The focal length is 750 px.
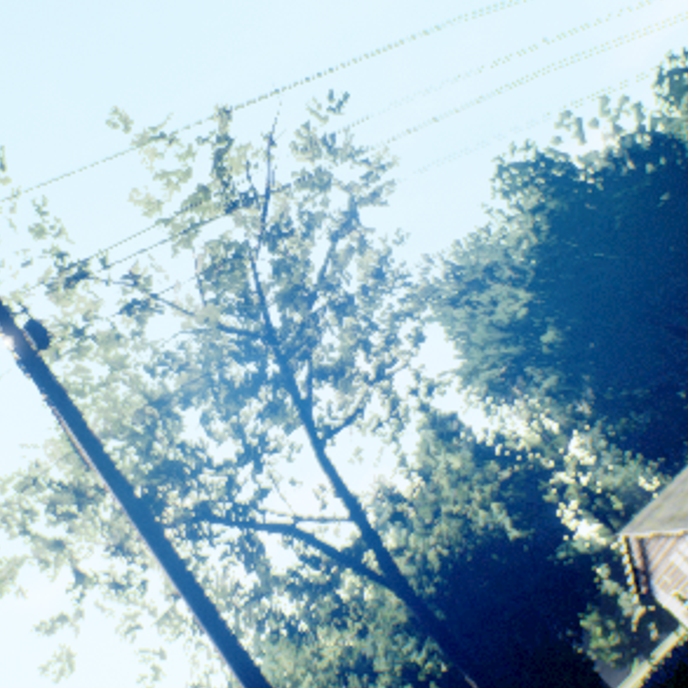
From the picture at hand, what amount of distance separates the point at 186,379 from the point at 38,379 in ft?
49.7

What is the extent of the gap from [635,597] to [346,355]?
24922 mm

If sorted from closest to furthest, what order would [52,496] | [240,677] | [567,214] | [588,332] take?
1. [240,677]
2. [52,496]
3. [588,332]
4. [567,214]

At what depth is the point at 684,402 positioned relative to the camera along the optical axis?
72407 millimetres

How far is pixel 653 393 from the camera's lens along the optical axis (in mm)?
67832

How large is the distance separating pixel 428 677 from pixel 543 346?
26.7m

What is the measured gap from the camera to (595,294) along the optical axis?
62.5m

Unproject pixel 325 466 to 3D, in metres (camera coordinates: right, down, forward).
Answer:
(-0.71, 3.78, 23.93)

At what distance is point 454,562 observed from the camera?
2223 inches

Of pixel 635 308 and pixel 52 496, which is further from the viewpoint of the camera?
pixel 635 308

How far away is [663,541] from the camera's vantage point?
36741 millimetres

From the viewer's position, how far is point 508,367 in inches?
2485

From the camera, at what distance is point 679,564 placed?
3705 centimetres

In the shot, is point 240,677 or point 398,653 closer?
point 240,677

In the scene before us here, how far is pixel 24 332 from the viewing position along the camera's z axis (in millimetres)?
9038

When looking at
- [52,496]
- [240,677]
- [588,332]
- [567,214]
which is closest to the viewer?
[240,677]

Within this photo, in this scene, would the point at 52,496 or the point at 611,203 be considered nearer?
the point at 52,496

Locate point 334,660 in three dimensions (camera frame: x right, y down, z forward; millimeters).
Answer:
(-1328, 30321, 74611)

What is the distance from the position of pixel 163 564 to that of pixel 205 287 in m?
17.2

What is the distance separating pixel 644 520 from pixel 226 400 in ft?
77.0

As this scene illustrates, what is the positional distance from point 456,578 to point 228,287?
4010cm

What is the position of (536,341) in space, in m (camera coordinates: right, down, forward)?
(15.65, -0.39, 64.73)

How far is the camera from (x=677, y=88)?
81307 millimetres
